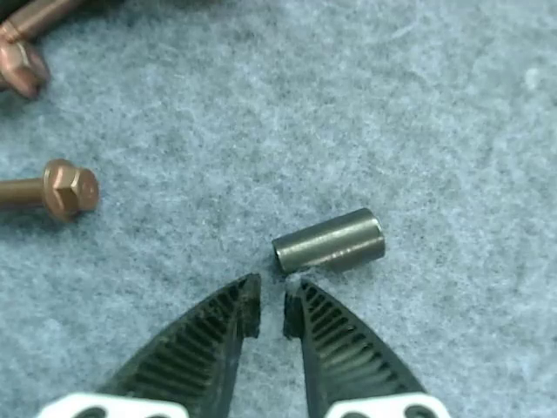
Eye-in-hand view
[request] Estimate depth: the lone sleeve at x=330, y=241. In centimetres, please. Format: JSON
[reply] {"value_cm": 12.6}
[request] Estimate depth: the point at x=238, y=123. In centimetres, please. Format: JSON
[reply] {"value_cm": 14.2}
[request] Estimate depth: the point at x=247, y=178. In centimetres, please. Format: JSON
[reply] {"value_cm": 14.0}
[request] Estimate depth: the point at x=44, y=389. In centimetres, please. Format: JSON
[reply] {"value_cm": 12.6}
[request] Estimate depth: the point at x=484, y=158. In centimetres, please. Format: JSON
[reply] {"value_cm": 14.7}
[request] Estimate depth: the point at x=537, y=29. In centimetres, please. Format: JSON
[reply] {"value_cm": 15.6}
